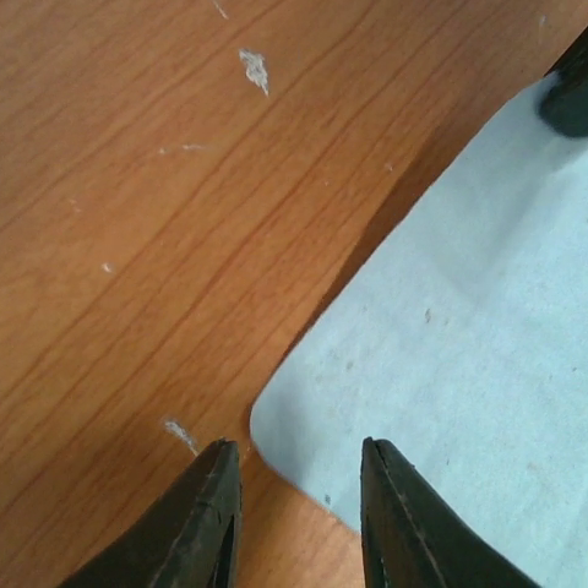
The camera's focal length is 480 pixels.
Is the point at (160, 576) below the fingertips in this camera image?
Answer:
Yes.
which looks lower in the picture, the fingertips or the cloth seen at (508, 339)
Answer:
The fingertips are lower in the picture.
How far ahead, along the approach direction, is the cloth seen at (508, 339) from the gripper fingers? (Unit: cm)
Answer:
Around 4.1 centimetres to go.
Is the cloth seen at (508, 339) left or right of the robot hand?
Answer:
The cloth seen at (508, 339)? right.
